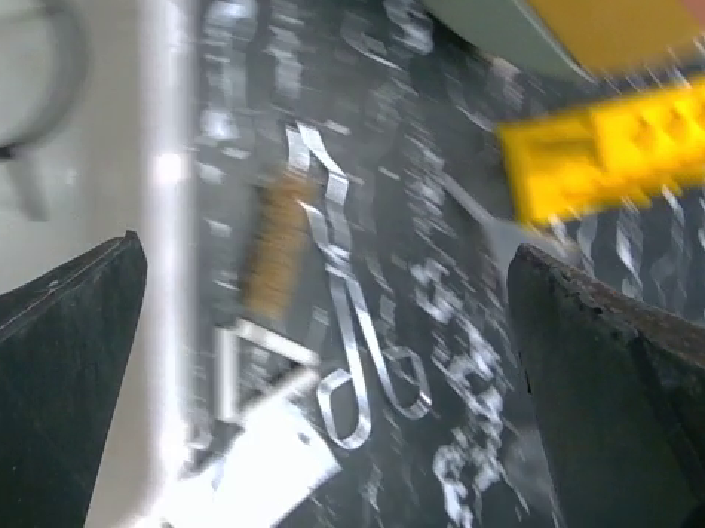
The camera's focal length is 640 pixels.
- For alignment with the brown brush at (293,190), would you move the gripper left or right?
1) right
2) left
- 2
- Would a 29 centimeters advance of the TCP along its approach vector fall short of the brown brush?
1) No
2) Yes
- 1
